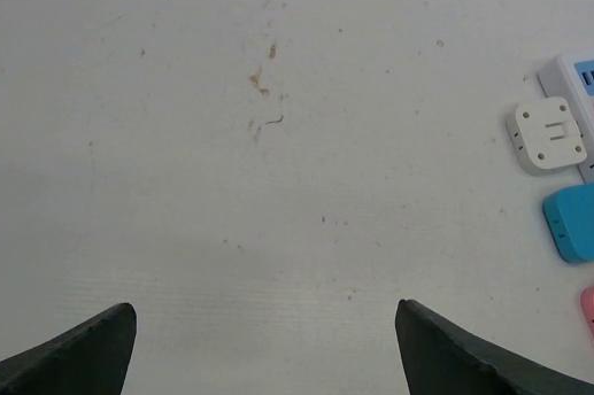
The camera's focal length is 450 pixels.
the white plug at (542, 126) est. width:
61mm
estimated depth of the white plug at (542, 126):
394mm
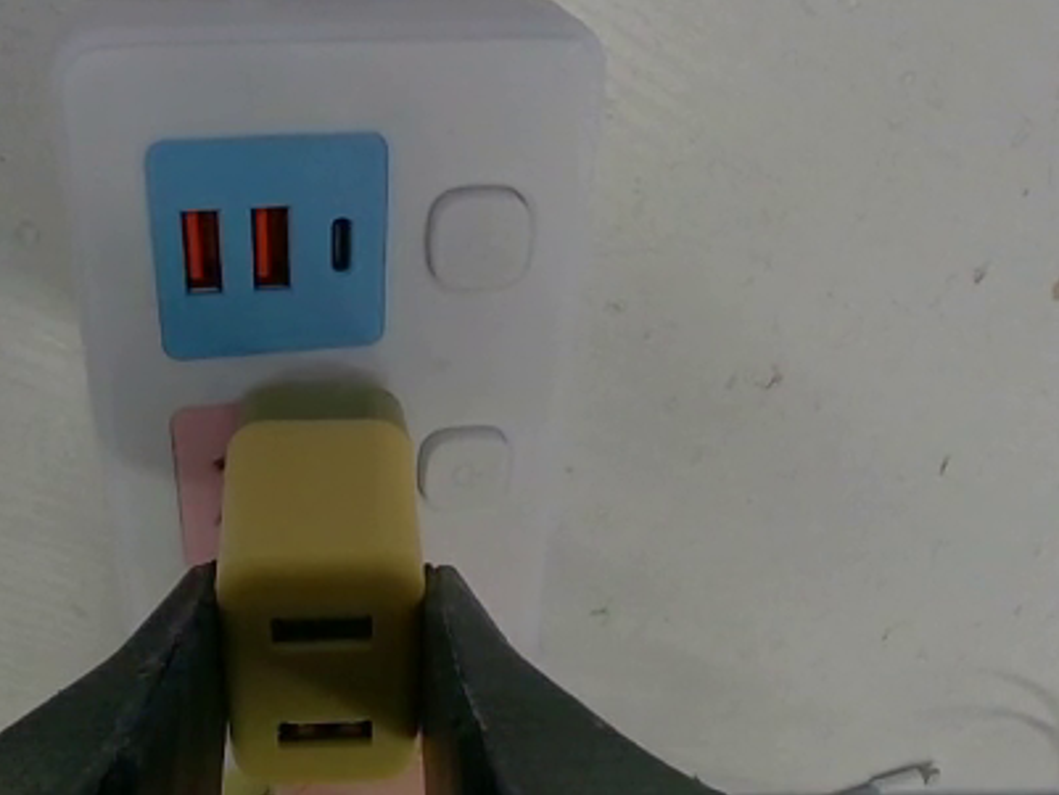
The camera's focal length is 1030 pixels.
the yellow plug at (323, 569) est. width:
26mm
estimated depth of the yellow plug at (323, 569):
128mm
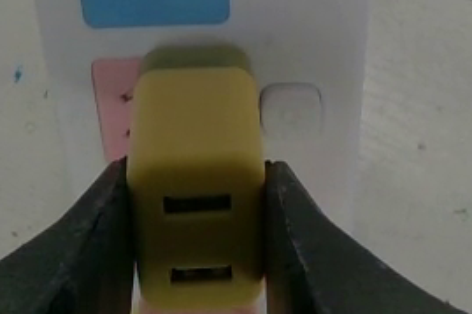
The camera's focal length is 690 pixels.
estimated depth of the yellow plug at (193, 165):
129mm
